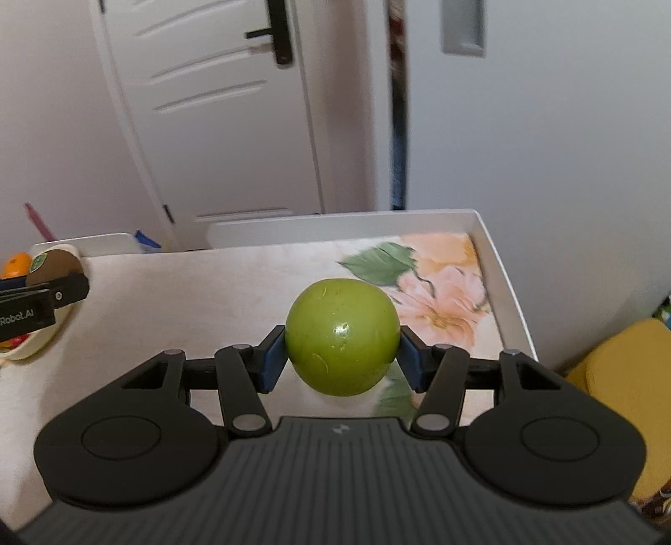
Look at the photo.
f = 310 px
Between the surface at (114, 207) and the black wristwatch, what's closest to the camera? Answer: not in this picture
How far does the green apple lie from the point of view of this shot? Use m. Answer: 0.111
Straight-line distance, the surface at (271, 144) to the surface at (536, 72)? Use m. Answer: 1.041
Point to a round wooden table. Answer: not in the image
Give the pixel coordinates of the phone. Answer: not in frame
